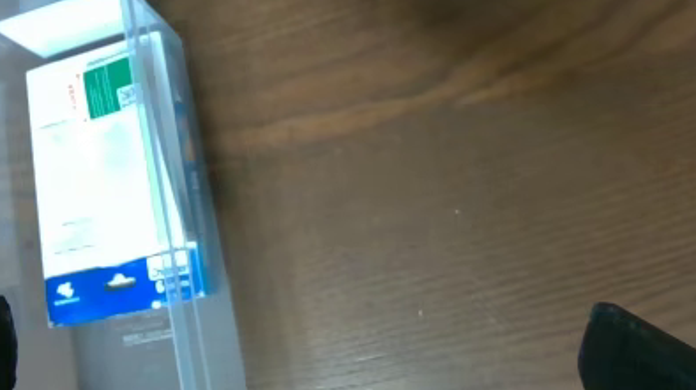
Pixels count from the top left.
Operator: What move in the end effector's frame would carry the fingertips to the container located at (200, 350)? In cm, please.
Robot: left by 5.3, down by 16.2, forward by 16.1
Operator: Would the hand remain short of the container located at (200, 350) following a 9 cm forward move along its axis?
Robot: yep
